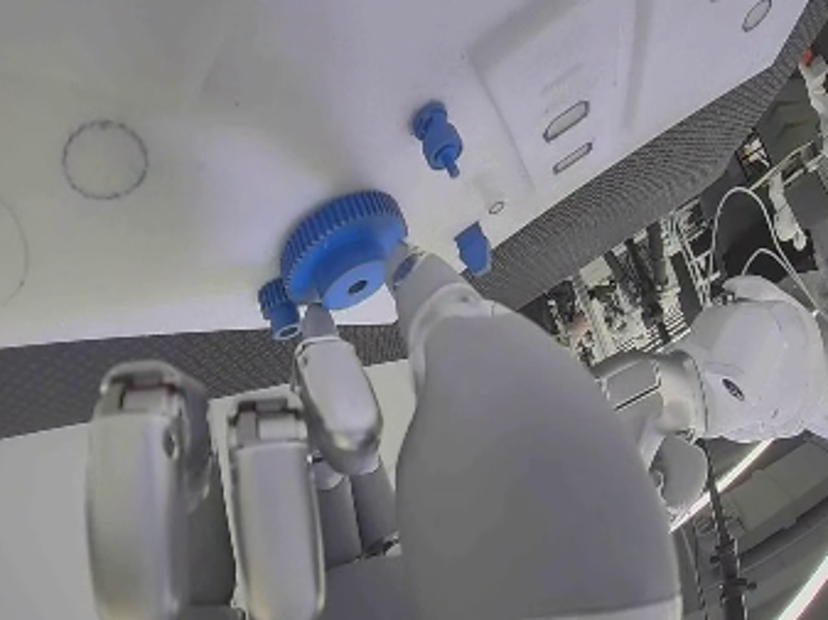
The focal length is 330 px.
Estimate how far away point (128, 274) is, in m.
0.096
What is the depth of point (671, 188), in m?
0.345
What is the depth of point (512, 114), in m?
0.114
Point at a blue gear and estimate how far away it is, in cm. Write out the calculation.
Location: (337, 257)
Edges: (283, 282), (403, 222)
Apparent size = sqrt((403 - 283)^2 + (282 - 222)^2) = 134 px
Physical size: about 5.8 cm
Distance from the camera = focal length * physical size / apparent size = 330 * 5.8 / 134 = 14.3 cm
